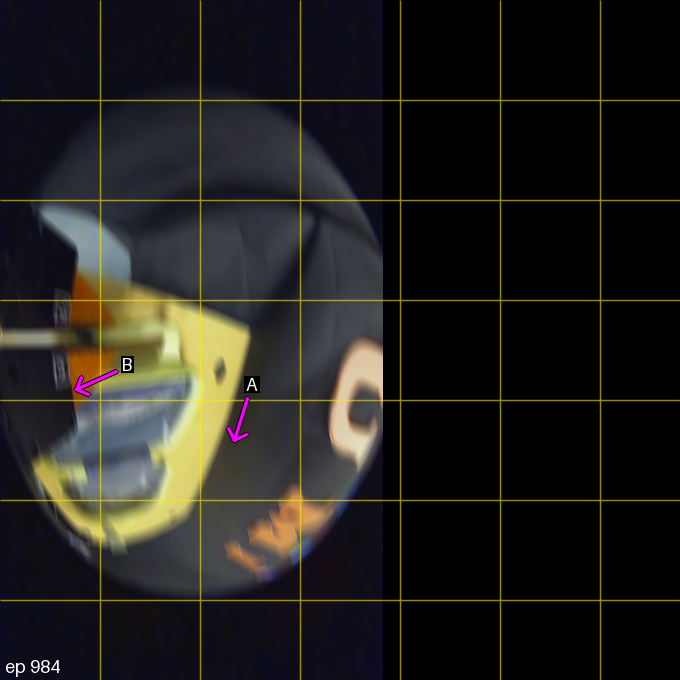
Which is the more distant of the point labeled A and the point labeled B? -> point labeled A
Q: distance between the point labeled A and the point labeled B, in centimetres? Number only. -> 63.7
